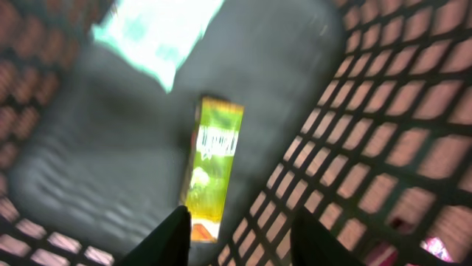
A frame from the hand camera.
What does the barcode measure lengthwise? In millimetres, please. Roughly is fine. Answer: About 35 millimeters.
Would the barcode make it through a 10 millimeters-wide passage? Answer: No.
